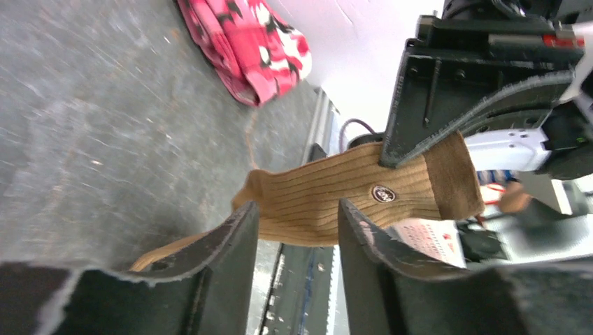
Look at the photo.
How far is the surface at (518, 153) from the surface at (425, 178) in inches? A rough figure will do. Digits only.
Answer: 12
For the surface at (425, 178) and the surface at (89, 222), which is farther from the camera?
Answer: surface at (89, 222)
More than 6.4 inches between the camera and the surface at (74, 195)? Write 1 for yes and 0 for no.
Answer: 1
